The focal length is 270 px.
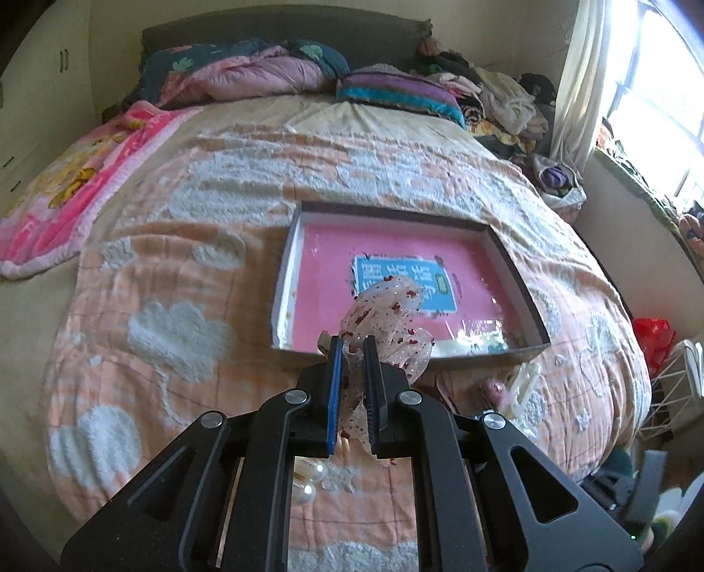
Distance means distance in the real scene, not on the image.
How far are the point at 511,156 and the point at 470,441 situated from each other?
6.276ft

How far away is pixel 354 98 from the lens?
97.0 centimetres

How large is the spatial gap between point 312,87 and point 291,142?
0.730m

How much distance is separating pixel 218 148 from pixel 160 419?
1.913 feet

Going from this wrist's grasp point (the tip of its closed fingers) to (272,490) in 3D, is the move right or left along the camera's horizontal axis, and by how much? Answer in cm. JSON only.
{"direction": "left", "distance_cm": 1.7}

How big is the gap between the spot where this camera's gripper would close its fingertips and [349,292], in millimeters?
178

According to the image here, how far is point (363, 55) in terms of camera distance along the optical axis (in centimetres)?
139.4

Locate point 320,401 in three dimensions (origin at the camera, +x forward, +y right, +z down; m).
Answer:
(0.076, -0.009, 0.036)

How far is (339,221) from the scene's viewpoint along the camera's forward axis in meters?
0.382

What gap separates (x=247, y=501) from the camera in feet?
0.127

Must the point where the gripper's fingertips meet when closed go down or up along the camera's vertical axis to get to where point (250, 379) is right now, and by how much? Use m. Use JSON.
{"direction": "down", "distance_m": 0.056}

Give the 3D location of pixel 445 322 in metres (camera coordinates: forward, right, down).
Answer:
(0.297, 0.108, 0.049)

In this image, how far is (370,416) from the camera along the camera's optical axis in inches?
2.86

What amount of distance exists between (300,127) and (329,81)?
1.958ft

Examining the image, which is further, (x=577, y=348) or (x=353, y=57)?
(x=353, y=57)

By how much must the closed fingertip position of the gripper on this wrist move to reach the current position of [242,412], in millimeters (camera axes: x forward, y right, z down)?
(73, -95, 80)

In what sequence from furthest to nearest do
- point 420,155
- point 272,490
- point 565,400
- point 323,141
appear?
point 420,155, point 323,141, point 565,400, point 272,490

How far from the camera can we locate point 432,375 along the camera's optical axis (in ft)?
0.833

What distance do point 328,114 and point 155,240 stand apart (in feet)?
2.467

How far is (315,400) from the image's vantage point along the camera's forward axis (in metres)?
0.077

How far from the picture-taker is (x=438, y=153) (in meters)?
0.670

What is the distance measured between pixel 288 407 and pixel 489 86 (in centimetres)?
204.7

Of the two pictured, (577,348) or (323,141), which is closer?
(577,348)

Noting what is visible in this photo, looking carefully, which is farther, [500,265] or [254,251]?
[500,265]

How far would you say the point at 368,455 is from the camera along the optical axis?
198mm

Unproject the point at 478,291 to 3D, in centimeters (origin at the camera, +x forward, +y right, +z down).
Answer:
(33.7, 17.2, 1.5)

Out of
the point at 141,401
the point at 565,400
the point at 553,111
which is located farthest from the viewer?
the point at 553,111
